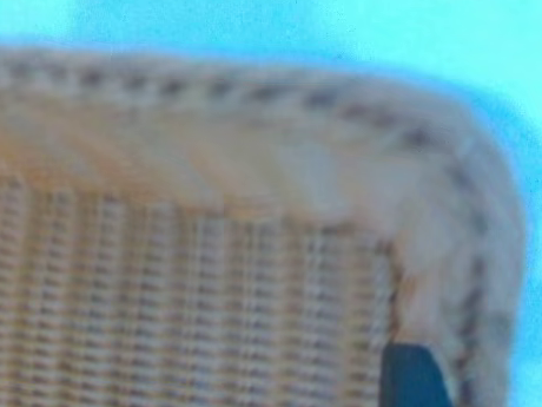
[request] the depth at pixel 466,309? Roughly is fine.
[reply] 229 mm.
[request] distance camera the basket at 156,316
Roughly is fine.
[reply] 263 mm.
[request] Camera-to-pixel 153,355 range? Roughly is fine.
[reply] 264 mm.
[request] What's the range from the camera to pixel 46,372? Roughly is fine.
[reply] 282 mm.
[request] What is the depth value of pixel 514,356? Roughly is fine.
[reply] 227 mm.
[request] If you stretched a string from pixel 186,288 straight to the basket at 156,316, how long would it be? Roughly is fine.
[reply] 17 mm.
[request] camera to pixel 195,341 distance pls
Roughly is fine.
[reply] 257 mm.
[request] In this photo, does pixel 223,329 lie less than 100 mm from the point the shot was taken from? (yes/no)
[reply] No.
